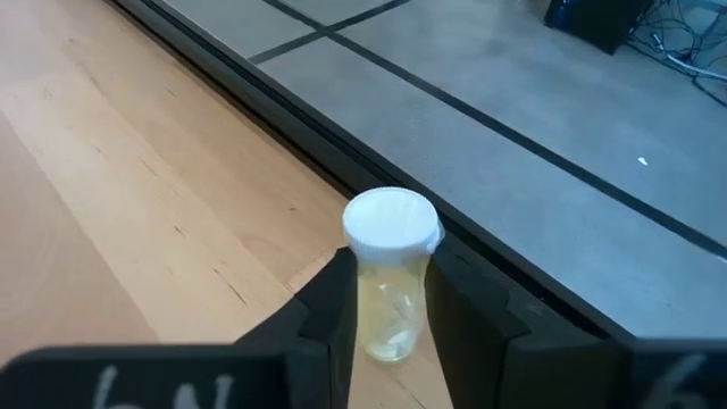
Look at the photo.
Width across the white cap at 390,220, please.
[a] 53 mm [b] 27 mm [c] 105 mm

[b]

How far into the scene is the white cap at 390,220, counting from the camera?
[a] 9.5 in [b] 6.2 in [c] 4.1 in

[c]

